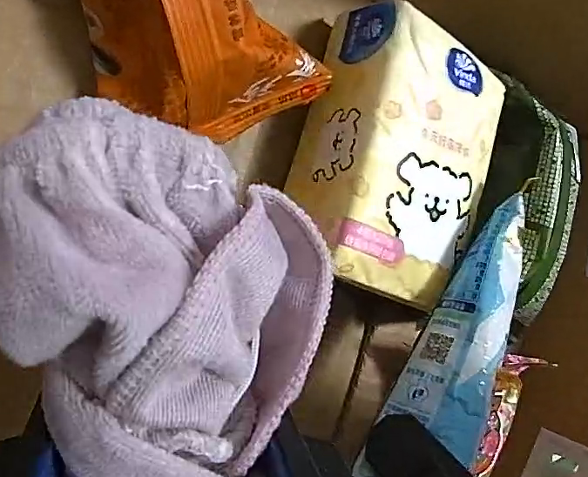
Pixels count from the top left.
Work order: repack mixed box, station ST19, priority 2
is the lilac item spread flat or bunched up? It's bunched up.
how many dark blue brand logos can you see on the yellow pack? Two logos
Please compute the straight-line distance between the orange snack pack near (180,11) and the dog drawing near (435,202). 0.098 meters
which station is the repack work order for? Station ST19
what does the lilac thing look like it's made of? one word Fabric
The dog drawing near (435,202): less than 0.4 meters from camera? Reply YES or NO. YES
